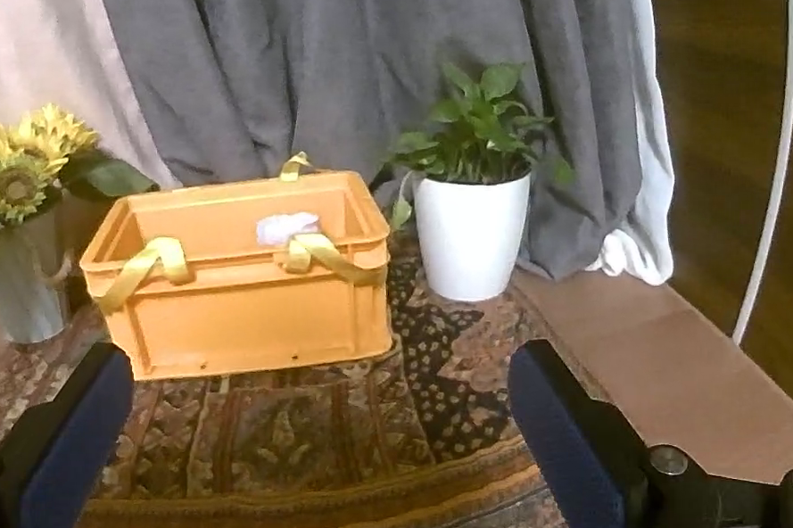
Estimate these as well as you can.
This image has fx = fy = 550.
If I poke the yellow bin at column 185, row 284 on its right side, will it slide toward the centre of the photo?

no

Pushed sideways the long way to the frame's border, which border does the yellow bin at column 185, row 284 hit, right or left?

right

